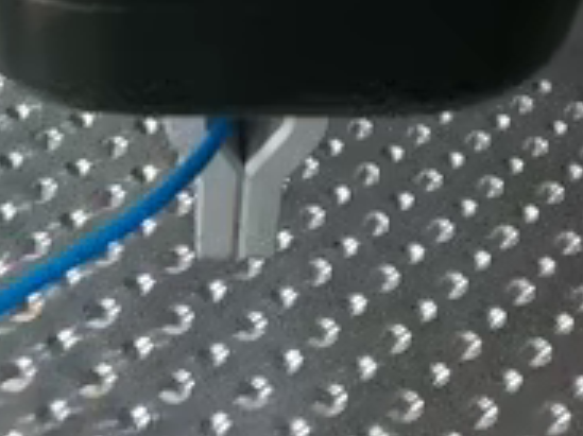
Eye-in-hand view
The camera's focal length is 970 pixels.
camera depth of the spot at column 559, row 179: 327 mm
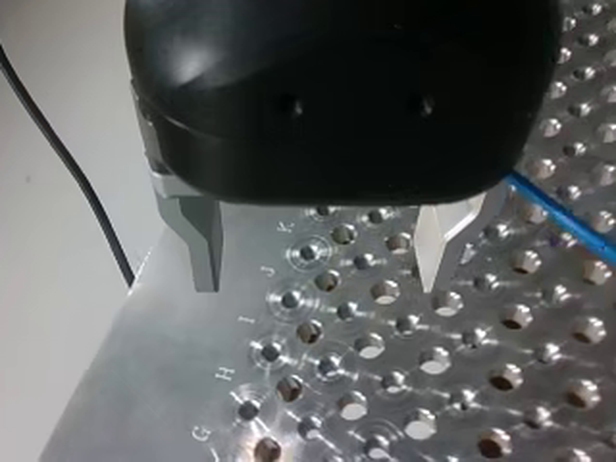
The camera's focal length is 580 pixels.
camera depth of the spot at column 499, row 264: 194 mm
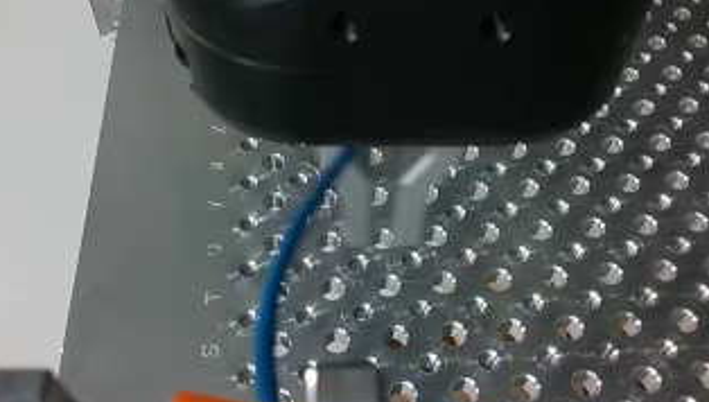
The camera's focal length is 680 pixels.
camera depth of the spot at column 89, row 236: 256 mm
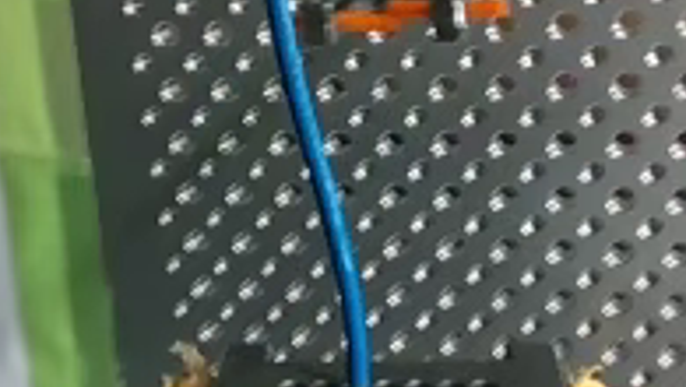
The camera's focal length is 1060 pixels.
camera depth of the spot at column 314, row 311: 411 mm
